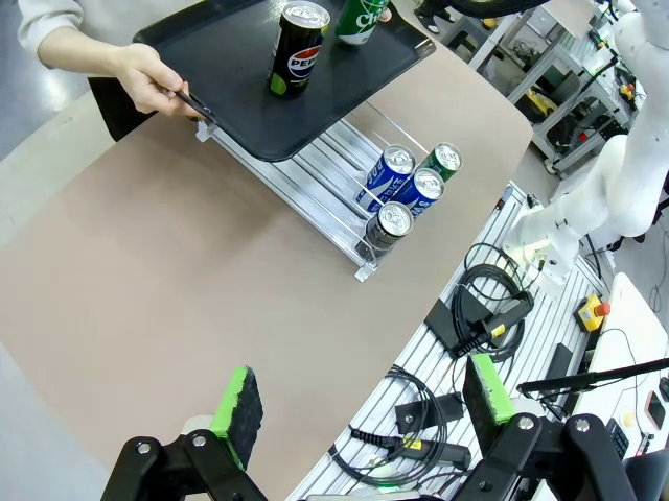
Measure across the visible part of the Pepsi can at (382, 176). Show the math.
Actual size ≈ 4.8 cm
Endpoints: (372, 169), (398, 187)
Size in pixels = sqrt((398 - 372)^2 + (187 - 169)^2) = 32 px
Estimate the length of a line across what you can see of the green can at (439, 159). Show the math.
Actual size ≈ 4.9 cm
Endpoints: (431, 152), (455, 173)
Size in pixels = sqrt((455 - 431)^2 + (173 - 152)^2) = 32 px
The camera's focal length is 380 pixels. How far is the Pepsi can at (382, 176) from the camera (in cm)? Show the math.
Depth = focal length * actual size / size in pixels = 380 * 4.8 / 32 = 57.0 cm
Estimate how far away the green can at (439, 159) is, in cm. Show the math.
Depth = focal length * actual size / size in pixels = 380 * 4.9 / 32 = 58.2 cm
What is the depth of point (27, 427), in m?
1.000
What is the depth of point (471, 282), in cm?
84.7
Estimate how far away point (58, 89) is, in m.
1.464
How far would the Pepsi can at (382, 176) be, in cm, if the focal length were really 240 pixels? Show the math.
Depth = focal length * actual size / size in pixels = 240 * 4.8 / 32 = 36.0 cm
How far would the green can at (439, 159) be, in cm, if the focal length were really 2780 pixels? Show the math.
Depth = focal length * actual size / size in pixels = 2780 * 4.9 / 32 = 425.7 cm
